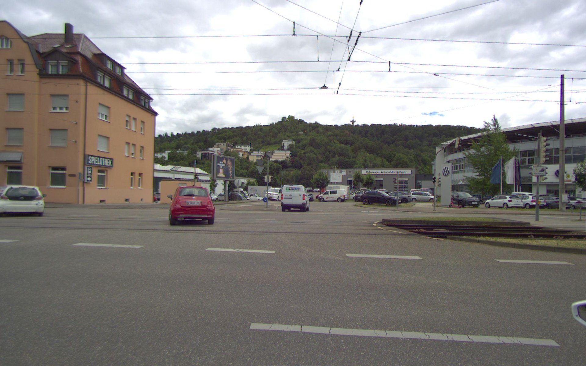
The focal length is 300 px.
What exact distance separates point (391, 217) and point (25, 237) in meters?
13.6

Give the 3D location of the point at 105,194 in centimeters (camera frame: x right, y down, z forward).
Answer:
(-2057, 98, 3250)

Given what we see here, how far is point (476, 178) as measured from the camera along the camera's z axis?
166 feet

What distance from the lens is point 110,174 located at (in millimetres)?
33495

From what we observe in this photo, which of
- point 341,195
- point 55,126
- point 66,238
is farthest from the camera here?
point 341,195

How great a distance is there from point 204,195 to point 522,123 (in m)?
59.9

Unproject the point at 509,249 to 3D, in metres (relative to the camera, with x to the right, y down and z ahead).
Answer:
(4.82, 1.40, 6.75)

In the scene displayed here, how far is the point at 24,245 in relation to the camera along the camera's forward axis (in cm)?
581

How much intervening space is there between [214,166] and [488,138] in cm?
4704

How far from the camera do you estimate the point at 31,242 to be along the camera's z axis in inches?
236

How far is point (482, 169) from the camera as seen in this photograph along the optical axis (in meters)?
52.2

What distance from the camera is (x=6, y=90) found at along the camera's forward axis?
93.5ft

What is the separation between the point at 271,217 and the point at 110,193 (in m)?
27.4

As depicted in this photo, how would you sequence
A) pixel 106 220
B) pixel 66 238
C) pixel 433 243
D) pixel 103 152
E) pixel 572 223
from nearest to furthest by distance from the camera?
pixel 66 238 → pixel 433 243 → pixel 106 220 → pixel 572 223 → pixel 103 152

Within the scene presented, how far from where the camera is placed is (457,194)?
108 ft

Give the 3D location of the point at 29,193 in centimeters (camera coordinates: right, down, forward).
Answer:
(-1217, 37, 1374)

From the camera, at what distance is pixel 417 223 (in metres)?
12.5

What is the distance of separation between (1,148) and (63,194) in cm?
701

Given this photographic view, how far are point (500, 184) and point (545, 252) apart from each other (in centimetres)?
5124

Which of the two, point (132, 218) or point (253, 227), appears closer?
point (253, 227)

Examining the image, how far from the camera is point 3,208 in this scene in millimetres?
13442

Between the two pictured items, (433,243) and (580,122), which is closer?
(433,243)
